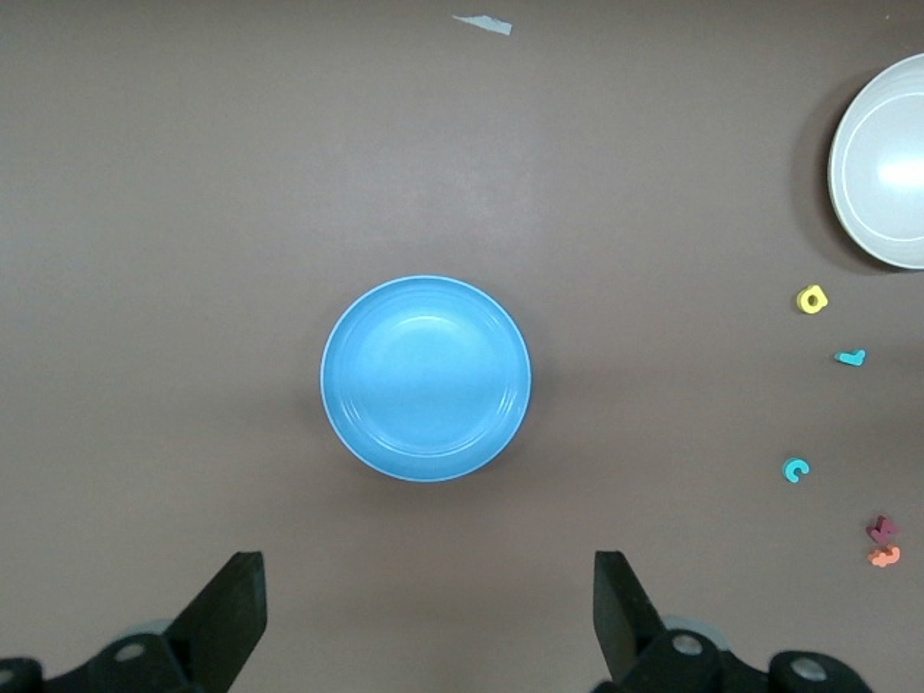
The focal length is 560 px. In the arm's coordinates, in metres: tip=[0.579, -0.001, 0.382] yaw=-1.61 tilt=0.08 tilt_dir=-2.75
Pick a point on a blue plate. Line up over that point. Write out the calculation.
Blue plate: at (425, 364)
Going straight down, the gripper lands at: (442, 354)
Gap right in the picture ≈ -0.018 m
Gap up in the picture ≈ -0.010 m
Picture right, in the arm's axes = (cos(yaw), sin(yaw)) = (cos(-1.61), sin(-1.61)) = (-0.039, -0.999)
Picture up, in the arm's axes = (-sin(yaw), cos(yaw)) = (0.999, -0.039)
Move = gap right * picture right + gap up * picture up = -0.018 * (-0.039, -0.999) + (-0.010) * (0.999, -0.039) = (-0.009, 0.018) m
New position = tip + move = (0.579, -0.001) + (-0.009, 0.018) = (0.570, 0.017) m
Distance to move = sqrt((-0.009)^2 + 0.018^2) = 0.02012 m
Lined up to begin with (within 0.02 m)? 0.02012 >= 0.02, so no
